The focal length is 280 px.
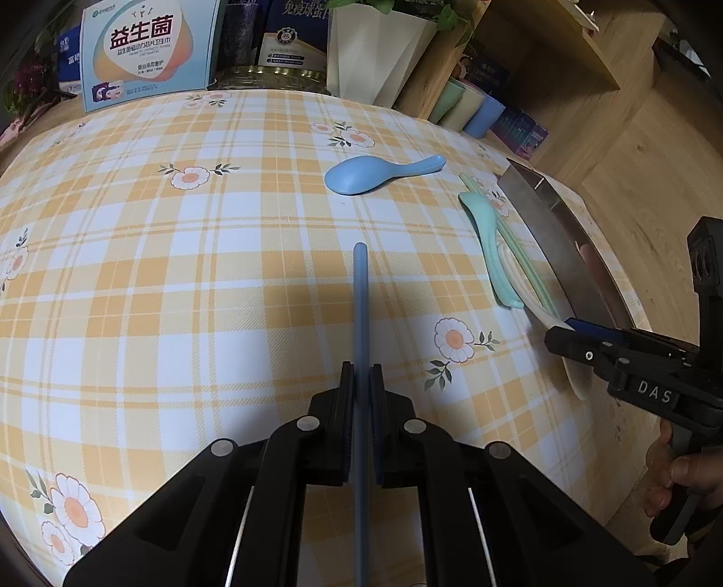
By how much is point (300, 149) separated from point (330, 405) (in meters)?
0.22

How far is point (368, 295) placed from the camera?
15.8 cm

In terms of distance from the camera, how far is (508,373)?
162 mm

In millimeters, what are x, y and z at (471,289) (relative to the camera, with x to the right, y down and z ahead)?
(81, -8, 190)

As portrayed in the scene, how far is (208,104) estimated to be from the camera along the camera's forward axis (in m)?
0.23

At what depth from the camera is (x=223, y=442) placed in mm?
67

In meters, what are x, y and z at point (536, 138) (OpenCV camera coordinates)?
(0.454, -0.416, 0.519)

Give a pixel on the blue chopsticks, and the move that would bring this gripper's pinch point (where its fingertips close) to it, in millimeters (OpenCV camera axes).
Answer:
(360,307), offset (1, -31, 18)

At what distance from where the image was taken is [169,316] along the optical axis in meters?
0.12

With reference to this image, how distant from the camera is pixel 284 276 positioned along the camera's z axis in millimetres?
148

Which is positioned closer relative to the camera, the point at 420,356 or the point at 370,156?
the point at 420,356

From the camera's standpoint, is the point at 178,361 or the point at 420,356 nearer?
the point at 178,361

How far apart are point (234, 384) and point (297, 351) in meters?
0.03

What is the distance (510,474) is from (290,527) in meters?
0.05

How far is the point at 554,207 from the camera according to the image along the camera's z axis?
314 mm

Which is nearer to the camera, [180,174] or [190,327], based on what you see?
[190,327]

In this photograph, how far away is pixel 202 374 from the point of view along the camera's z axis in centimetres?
10.8

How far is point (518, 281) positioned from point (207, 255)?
229 mm
